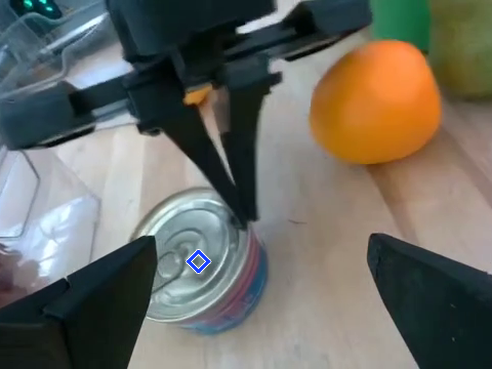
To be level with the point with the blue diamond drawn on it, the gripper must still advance 60 millimeters.
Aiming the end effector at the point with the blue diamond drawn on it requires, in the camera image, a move down.
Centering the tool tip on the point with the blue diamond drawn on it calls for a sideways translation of 28 millimeters left.
